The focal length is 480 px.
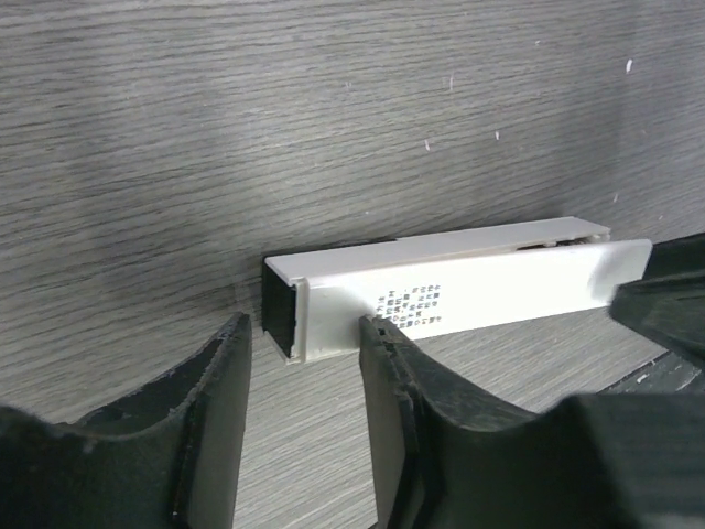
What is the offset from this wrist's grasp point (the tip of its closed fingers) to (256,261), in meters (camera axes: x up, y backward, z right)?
(0.019, -0.003, -0.018)

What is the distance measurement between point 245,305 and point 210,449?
0.08m

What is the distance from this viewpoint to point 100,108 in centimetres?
11.5

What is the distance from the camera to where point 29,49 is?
0.10 m

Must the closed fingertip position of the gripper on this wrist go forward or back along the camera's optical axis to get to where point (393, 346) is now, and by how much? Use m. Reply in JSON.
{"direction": "back", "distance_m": 0.039}

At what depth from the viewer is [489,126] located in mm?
185

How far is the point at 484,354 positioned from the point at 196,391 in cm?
17.4

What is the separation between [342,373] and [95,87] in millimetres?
128

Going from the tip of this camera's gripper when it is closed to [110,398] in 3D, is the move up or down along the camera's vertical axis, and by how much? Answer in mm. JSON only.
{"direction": "down", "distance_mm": 22}

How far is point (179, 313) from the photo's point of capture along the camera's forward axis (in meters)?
0.14

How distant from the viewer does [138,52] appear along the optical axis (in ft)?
0.38

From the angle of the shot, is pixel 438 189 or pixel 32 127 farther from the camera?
pixel 438 189

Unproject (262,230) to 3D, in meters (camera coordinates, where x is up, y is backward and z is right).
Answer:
(0.011, -0.149, -0.029)

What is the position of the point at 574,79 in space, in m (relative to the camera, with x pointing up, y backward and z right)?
(0.077, -0.202, 0.092)

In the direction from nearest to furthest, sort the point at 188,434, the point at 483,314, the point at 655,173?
1. the point at 188,434
2. the point at 483,314
3. the point at 655,173

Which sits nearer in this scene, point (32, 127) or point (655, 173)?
point (32, 127)

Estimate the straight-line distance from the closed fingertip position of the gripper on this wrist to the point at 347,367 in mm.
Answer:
45

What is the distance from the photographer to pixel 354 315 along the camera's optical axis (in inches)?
5.75

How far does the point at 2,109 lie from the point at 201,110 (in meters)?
0.05

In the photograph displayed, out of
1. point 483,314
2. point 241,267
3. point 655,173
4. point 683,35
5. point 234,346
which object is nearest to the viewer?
point 234,346

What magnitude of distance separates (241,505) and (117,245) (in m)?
0.12

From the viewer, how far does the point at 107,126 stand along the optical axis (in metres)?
0.12

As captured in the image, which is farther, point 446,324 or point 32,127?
point 446,324

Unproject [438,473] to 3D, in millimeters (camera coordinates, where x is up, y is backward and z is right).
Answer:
(-26, -59, 11)

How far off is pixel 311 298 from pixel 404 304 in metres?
0.03

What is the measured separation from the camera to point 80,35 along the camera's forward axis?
0.11 metres

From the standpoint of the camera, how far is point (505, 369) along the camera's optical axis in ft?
0.80
